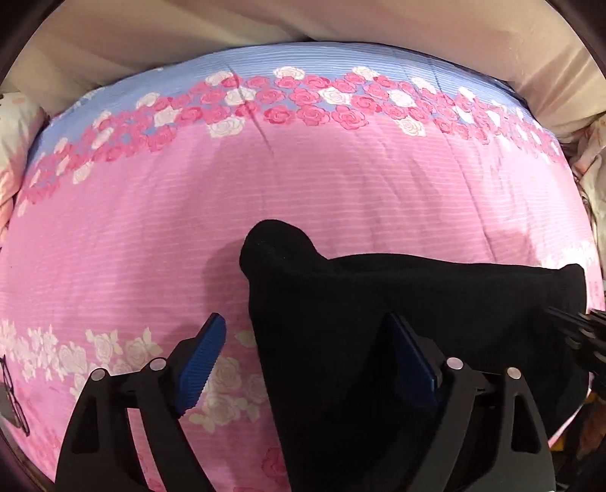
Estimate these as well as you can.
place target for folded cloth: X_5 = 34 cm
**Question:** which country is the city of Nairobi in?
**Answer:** Kenya

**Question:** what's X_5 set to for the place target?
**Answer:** X_5 is set to 34 cm.

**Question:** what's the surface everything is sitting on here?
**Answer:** A bed with a floral cover

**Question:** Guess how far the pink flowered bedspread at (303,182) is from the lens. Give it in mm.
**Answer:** about 204 millimetres

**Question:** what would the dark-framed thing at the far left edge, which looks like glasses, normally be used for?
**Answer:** Glasses are normally worn to help someone see more clearly.

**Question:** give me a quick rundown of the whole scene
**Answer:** A wide-angle view looks down at a pink bed cover with rose patterns and a blue band near the top. A piece of black fabric lies on it at the lower right, with dark gripper jaws with blue pads reaching in. Pale cream fabric runs along the top, and what looks like a pair of glasses is at the left edge.

